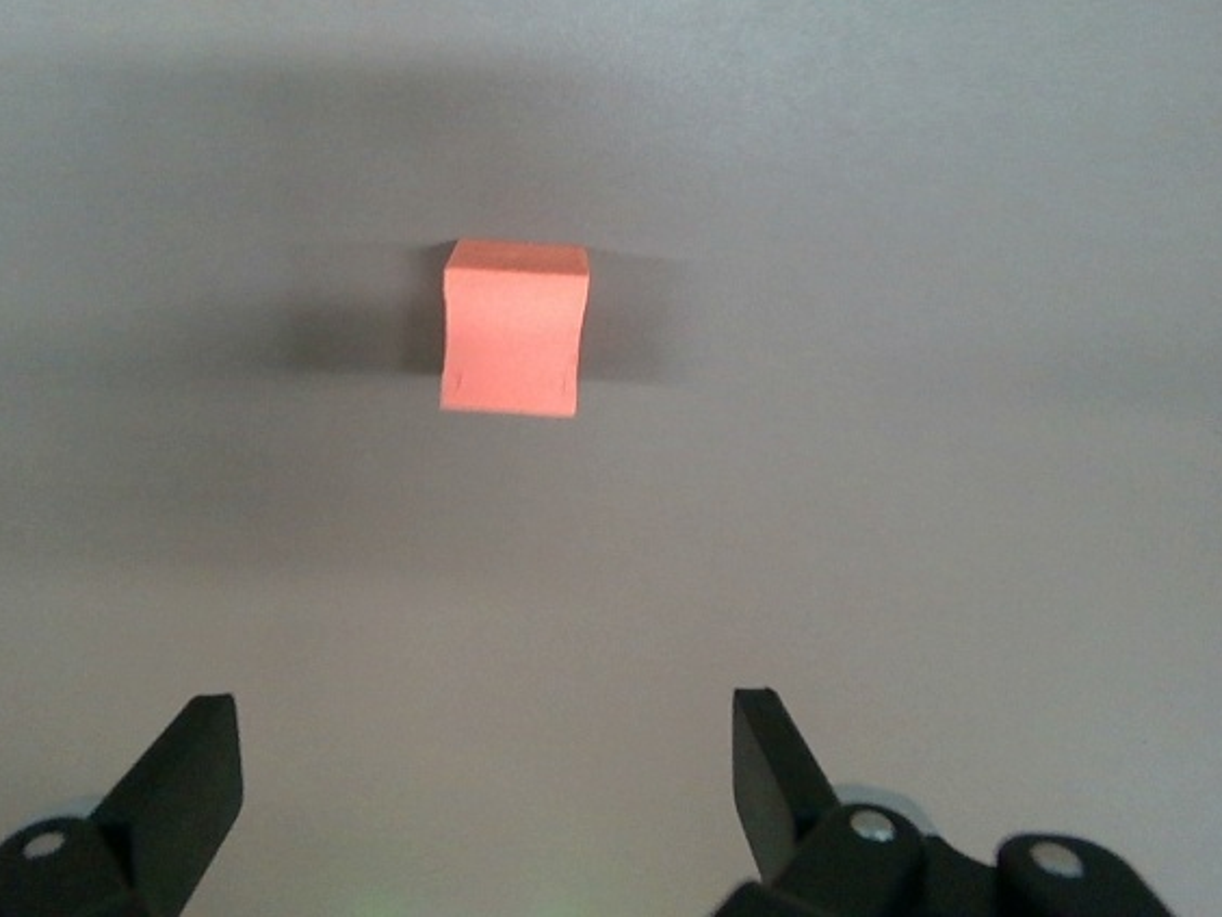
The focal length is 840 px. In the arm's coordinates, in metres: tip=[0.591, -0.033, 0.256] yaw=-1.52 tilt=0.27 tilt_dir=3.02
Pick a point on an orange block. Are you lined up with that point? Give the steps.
Orange block: at (516, 298)
Where the gripper would land: (536, 353)
Gap right in the image ≈ -0.008 m
Gap up in the image ≈ 0.024 m
Image right, in the arm's axes = (cos(yaw), sin(yaw)) = (cos(-1.52), sin(-1.52)) = (0.051, -0.999)
Image up, in the arm's axes = (-sin(yaw), cos(yaw)) = (0.999, 0.051)
Move = gap right × image right + gap up × image up = -0.008 × (0.051, -0.999) + 0.024 × (0.999, 0.051) = (0.024, 0.009) m
Target = tip + move = (0.591, -0.033) + (0.024, 0.009) = (0.615, -0.024) m
Length of the move = √(0.024² + 0.009²) = 0.026 m
Lined up (within 0.02 m)? 0.026 ≥ 0.02, so no
